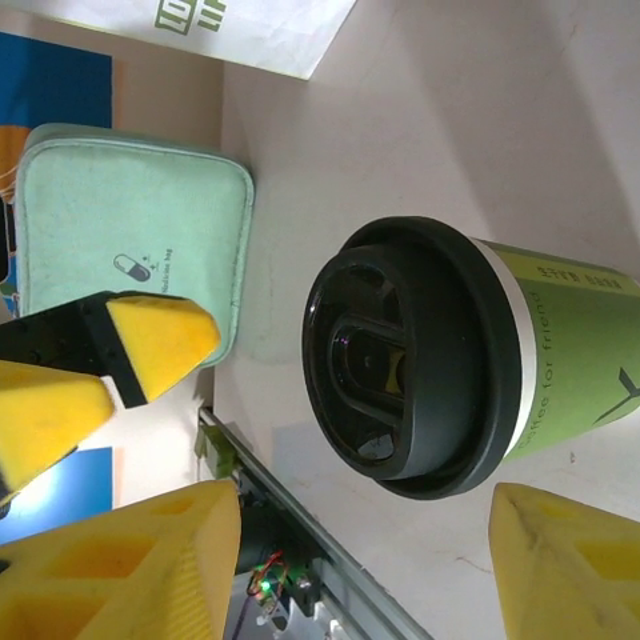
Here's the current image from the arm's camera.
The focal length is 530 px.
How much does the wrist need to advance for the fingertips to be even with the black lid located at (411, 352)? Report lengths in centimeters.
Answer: ~4.6 cm
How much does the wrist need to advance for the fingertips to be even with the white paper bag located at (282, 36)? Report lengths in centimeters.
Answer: ~40.4 cm
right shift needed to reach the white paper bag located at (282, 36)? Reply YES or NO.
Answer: NO
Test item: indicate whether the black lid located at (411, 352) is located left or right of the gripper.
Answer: right
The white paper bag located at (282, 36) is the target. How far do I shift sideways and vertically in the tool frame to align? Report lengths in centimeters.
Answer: 6.6 cm left, 8.8 cm up
